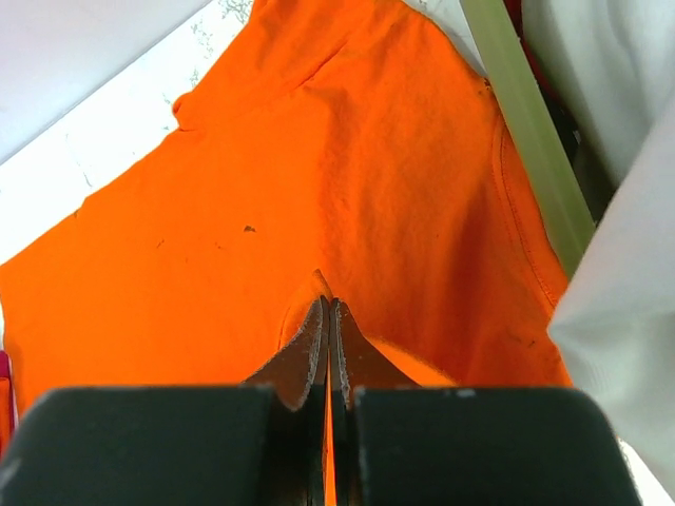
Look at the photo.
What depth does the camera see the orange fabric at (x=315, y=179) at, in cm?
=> 30.9 centimeters.
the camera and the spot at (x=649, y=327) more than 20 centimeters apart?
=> Nope.
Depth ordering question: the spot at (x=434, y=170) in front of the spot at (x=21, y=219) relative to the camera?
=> Yep.
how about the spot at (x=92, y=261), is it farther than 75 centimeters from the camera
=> Nope.
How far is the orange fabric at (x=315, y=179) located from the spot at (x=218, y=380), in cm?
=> 19.2 centimeters.
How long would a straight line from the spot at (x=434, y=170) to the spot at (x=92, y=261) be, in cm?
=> 37.1 centimeters.
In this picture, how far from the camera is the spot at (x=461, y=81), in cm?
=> 26.4 centimeters.
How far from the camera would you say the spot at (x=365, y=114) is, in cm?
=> 29.6 centimeters.
